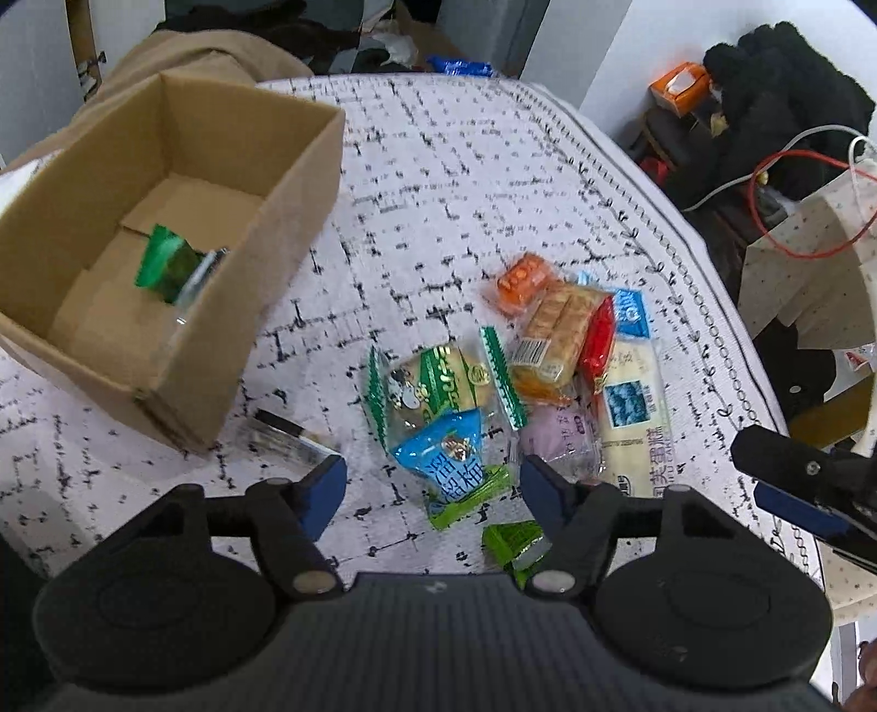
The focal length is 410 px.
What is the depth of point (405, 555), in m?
0.192
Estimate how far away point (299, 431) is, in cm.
18.9
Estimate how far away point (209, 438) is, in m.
0.180
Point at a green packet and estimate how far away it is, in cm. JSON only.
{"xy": [165, 263], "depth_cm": 18.7}
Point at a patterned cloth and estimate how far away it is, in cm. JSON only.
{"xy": [466, 165], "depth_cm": 33.5}
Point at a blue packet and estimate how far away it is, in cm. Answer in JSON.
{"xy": [450, 460], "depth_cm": 19.0}
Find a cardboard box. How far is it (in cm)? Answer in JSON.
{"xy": [285, 181], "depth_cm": 16.6}
